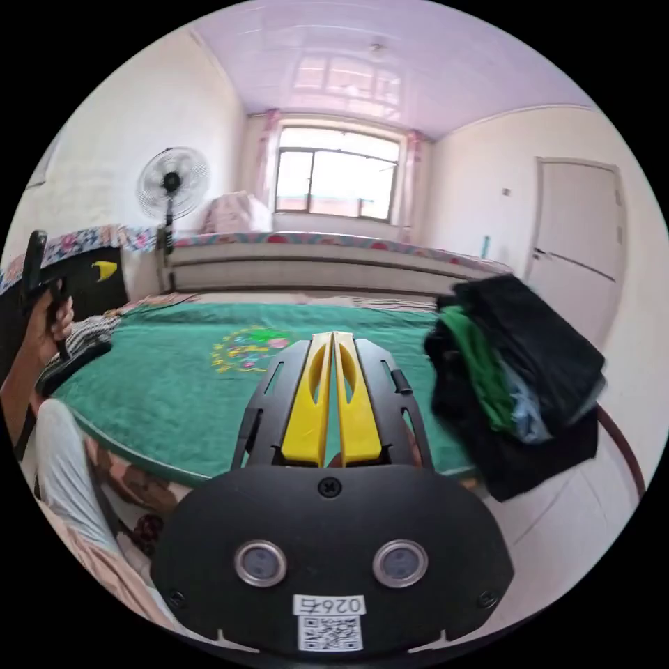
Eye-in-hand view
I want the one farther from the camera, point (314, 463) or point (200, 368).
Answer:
Point (200, 368).
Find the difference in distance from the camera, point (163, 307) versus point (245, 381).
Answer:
302 millimetres.
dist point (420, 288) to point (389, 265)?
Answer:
369 millimetres.
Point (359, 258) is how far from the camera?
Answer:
1408 millimetres.
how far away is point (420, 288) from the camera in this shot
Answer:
1605 millimetres.
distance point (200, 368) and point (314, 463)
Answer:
483 millimetres.
